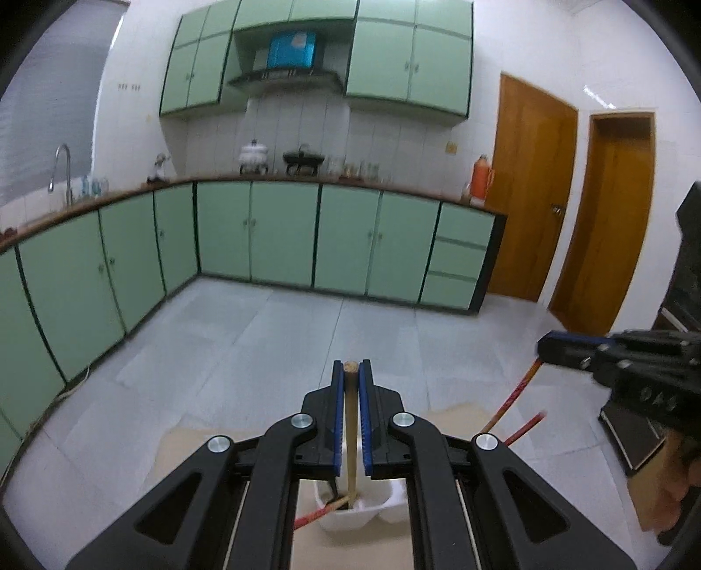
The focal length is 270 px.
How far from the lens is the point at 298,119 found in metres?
1.780

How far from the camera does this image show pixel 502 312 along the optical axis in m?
1.957

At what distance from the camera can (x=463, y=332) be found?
164.8 cm

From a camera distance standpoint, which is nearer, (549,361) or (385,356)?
(549,361)

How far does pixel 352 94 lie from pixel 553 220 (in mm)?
2010

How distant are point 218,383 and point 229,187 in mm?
1253

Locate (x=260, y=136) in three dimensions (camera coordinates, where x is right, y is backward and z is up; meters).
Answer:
(-0.750, -1.857, 1.344)

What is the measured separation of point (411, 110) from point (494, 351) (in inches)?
65.53

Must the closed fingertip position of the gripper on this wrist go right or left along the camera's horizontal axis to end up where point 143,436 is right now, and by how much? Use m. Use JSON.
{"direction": "left", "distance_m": 0.796}

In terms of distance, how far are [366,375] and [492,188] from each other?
2291mm

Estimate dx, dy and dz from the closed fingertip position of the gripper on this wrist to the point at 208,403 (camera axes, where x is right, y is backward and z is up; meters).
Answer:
(-0.585, -0.808, -0.399)

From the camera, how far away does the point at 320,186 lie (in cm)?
152.2

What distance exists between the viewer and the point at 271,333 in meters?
1.419

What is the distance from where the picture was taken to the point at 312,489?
0.292m

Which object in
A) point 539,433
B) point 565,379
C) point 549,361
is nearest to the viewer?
point 549,361

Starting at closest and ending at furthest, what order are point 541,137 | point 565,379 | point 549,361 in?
point 549,361 → point 565,379 → point 541,137

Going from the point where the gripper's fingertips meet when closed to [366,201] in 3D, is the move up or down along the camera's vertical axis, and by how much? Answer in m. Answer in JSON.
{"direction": "up", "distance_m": 0.614}

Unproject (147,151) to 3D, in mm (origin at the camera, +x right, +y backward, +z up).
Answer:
(-1610, -1442, 1163)

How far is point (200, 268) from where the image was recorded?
1876 mm

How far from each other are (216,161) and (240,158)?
55.1cm

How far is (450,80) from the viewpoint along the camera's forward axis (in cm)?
117.6

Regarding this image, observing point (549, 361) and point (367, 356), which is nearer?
point (549, 361)

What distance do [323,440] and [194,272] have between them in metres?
2.123

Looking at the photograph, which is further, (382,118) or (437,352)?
(382,118)

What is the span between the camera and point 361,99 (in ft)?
4.486

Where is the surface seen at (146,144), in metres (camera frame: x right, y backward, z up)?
(-1.610, -1.393, 1.211)

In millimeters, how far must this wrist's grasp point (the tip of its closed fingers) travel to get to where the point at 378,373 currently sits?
1172
